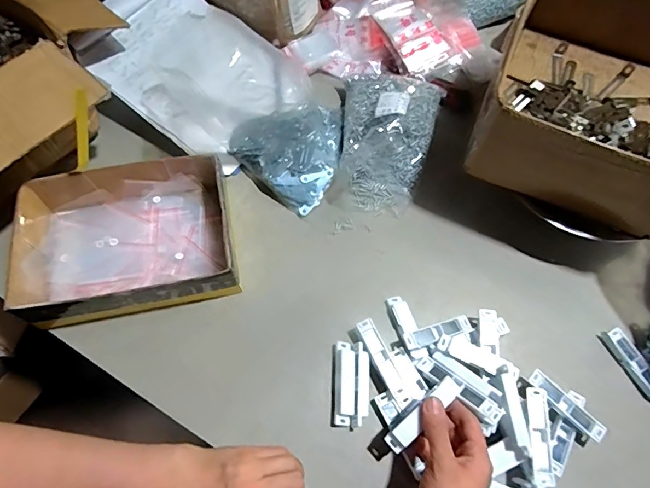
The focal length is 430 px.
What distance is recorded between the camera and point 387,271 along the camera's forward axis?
0.59 metres

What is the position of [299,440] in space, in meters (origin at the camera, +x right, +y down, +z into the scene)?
(-0.030, 0.227, 0.502)

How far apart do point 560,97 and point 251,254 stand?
45.4 centimetres

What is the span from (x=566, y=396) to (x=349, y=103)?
0.48m

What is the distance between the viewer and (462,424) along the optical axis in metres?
0.45

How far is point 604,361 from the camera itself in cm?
53.3

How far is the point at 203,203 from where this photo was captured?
2.010 feet

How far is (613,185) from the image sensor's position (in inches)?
18.62

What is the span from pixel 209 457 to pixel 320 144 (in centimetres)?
42.1

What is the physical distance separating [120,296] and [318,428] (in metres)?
0.27

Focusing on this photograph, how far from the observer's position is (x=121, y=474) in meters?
0.39

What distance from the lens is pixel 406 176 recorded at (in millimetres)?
633

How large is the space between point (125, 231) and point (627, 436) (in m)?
0.66

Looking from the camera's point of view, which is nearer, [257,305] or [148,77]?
[257,305]

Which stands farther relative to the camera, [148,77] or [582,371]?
[148,77]

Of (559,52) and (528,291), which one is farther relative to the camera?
(559,52)

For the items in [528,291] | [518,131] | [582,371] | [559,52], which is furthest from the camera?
[559,52]

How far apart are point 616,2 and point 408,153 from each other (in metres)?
0.33

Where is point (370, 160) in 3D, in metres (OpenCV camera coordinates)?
(0.067, -0.123, 0.638)

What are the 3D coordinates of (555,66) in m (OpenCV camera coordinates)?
(0.341, -0.262, 0.642)

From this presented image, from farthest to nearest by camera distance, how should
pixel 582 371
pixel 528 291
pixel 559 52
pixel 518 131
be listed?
pixel 559 52 → pixel 528 291 → pixel 582 371 → pixel 518 131

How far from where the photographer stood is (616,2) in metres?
0.58

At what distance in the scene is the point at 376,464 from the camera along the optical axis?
483 millimetres
